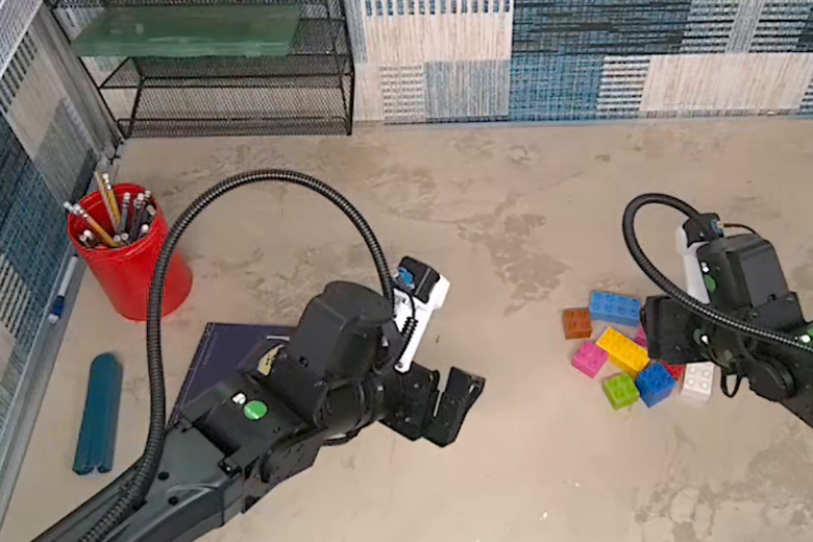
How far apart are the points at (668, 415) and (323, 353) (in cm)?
52.7
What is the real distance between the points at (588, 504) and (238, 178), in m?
0.533
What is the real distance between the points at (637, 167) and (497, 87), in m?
0.247
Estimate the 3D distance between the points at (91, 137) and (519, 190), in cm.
67.0
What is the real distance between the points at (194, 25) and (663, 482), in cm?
79.2
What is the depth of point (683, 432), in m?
0.922
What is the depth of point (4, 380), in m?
0.986
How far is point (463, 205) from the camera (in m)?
1.150
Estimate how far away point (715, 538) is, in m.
0.847
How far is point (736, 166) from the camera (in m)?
1.205
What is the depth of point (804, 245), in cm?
108.5
